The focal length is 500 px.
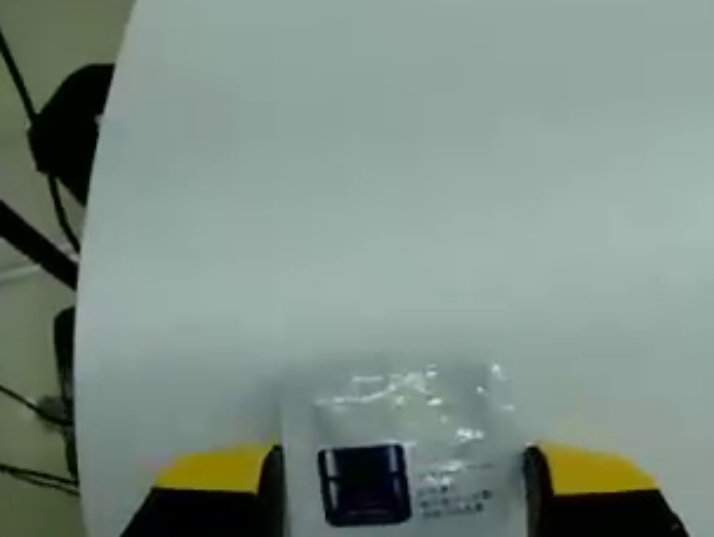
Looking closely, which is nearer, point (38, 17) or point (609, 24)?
point (609, 24)

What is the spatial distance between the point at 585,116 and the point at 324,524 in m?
0.163

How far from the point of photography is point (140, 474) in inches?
5.24

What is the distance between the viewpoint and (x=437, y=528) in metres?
0.121

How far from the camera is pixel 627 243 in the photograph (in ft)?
0.477

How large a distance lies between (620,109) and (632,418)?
4.55 inches

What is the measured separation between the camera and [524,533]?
4.60 inches

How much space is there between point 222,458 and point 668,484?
121mm

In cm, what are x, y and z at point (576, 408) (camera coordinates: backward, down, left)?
(-12.8, 4.1, -6.1)

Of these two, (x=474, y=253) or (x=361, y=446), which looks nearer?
(x=361, y=446)

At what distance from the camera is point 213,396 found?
5.53 inches

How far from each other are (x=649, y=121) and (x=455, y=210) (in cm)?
8.9

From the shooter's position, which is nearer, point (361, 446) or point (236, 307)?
point (361, 446)

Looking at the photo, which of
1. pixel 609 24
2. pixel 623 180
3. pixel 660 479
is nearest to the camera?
pixel 660 479

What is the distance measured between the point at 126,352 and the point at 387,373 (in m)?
0.084

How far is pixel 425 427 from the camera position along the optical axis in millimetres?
132

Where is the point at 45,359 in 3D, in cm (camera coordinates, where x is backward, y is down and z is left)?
(-92.0, 20.7, 67.6)

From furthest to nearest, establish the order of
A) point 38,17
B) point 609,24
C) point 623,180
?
point 38,17 → point 609,24 → point 623,180

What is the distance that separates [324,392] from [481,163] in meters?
0.090

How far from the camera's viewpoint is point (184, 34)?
0.204 metres

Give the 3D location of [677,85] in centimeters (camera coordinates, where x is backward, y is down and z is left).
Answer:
(-16.9, -7.5, -13.4)

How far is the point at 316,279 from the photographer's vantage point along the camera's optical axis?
0.497 ft

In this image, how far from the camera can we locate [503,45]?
18.3 centimetres
